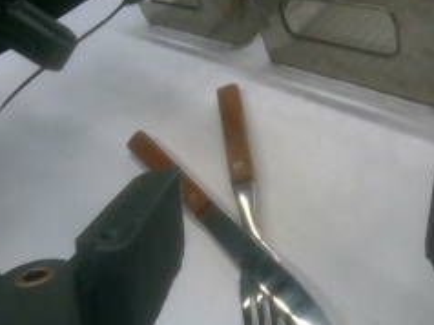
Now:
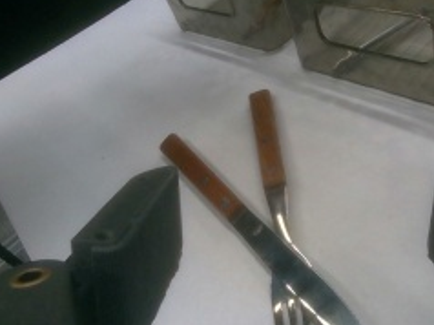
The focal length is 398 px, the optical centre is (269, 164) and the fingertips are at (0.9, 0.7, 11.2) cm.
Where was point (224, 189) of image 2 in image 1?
[192, 185]
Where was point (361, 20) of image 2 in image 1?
[328, 13]
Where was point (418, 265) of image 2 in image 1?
[384, 256]
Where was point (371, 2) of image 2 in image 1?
out of view
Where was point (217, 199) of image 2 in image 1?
[185, 196]
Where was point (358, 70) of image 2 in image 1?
[325, 63]
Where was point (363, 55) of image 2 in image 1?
[330, 48]
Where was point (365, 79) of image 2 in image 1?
[332, 72]
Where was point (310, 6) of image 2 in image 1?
out of view
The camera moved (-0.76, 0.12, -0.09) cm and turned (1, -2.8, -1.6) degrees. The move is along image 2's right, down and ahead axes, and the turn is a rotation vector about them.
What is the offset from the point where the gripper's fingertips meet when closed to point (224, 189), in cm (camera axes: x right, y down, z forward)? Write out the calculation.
Match in image 1: (192, 185)
Lens distortion: small
Corrected for the turn = (192, 185) rotated by (-1, 2.8, 1.6) degrees = (211, 190)
Parallax in x = 211 - 224 = -13 px
Pixels from centre = 211 - 269 = -58 px
Depth = (focal length * move right - pixels from centre * move ahead) / parallax = (398 * (-0.76) - (-58) * (-0.09)) / (-13) = (-302.48 - 5.22) / (-13) = -307.7 / (-13) = 23.7 cm
Right of the camera = (x - centre x) * depth / focal length = (224 - 269) * 23.7 / 398 = -2.7 cm
Down from the camera = (y - centre y) * depth / focal length = (189 - 164) * 23.7 / 398 = 1.5 cm
From the fingertips = (right, down, depth) - fingertips = (-2.7, 1.5, 23.7) - (0.9, 0.7, 11.2) = (-3.6, 0.8, 12.5) cm
Between the fingers? no
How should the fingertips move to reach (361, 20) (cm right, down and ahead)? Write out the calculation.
Match in image 1: (328, 13)
Lens distortion: small
Corrected for the turn = (328, 13) rotated by (-1, 2.8, 1.6) degrees = (352, 22)
Parallax in x = 352 - 361 = -9 px, too small to triangulate
Estimated depth ≈ 27.4 cm
Right of the camera = (x - centre x) * depth / focal length = (361 - 269) * 27.4 / 398 = 6.3 cm
Down from the camera = (y - centre y) * depth / focal length = (20 - 164) * 27.4 / 398 = -9.9 cm
From the fingertips = (right, down, depth) - fingertips = (6.3, -9.9, 27.4) - (0.9, 0.7, 11.2) = (5.4, -10.6, 16.2) cm
Between the fingers? no
